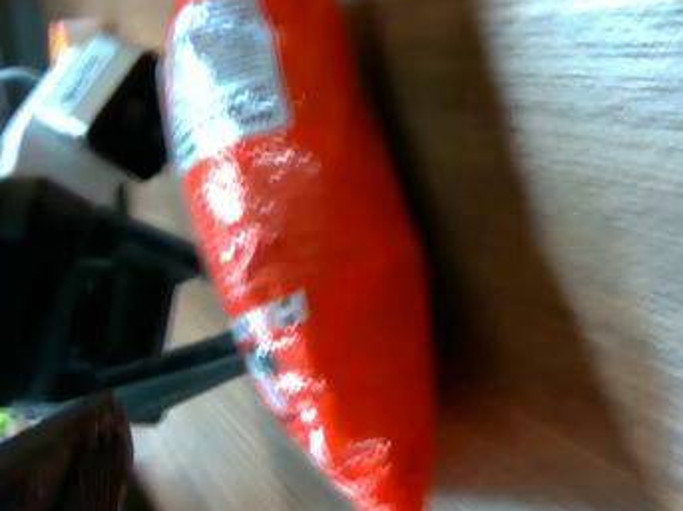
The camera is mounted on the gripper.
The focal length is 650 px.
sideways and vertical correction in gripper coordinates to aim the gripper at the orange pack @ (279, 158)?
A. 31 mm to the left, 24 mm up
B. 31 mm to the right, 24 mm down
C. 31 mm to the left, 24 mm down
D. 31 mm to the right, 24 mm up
A
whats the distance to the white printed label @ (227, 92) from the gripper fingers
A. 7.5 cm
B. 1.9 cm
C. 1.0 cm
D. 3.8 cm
A
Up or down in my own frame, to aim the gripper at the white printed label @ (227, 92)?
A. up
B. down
A
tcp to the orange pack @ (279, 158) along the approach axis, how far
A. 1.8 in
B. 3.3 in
A
